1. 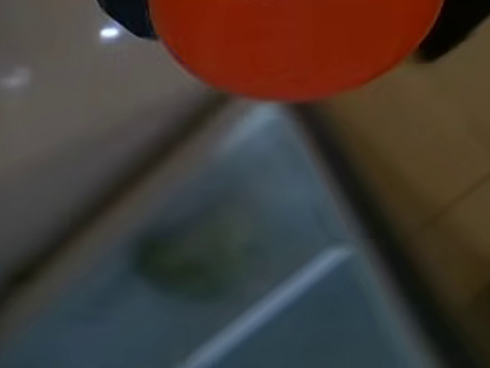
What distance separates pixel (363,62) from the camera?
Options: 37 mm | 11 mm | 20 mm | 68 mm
68 mm
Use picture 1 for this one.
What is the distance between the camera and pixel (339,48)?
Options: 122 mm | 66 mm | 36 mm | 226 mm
66 mm
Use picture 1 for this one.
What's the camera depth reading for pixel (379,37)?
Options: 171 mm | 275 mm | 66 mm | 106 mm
66 mm
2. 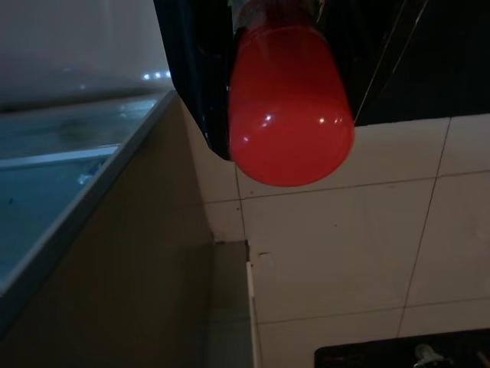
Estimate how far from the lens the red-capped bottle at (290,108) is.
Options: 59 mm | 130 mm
59 mm
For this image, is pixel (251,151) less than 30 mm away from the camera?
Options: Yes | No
No
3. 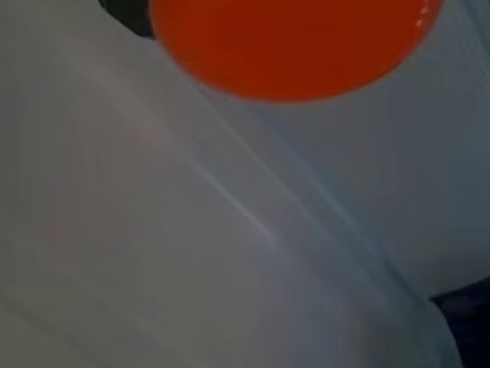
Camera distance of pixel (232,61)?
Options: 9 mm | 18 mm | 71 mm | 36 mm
71 mm
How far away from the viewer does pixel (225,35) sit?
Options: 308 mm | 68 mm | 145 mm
68 mm
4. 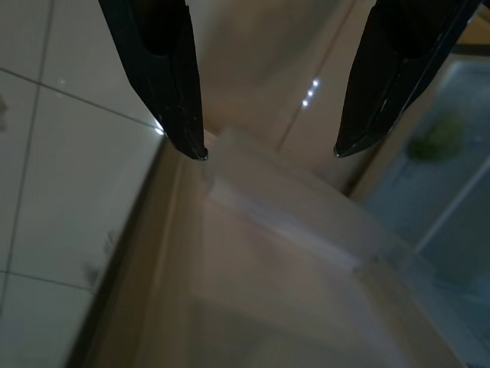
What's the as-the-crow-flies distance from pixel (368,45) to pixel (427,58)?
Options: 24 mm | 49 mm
24 mm
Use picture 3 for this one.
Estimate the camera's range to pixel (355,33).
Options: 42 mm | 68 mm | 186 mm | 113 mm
68 mm
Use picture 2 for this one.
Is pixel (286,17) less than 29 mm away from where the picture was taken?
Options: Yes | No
No
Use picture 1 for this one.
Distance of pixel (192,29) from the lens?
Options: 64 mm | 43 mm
64 mm
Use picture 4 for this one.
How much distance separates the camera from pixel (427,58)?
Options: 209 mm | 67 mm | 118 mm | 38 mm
67 mm
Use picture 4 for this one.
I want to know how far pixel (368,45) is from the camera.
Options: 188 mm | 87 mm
87 mm
